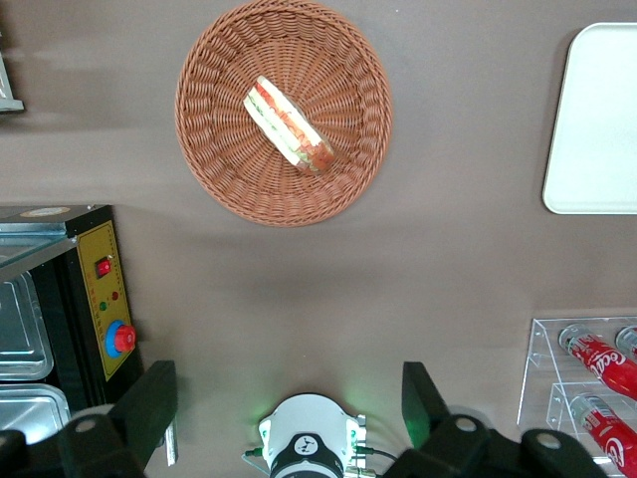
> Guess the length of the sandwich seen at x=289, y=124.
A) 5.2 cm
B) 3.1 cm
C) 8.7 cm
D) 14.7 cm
D
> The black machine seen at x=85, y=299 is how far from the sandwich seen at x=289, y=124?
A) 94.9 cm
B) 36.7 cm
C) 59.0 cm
B
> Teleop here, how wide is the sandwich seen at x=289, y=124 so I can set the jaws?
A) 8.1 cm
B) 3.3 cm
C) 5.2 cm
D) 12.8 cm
C
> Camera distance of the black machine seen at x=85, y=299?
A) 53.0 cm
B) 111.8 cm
A
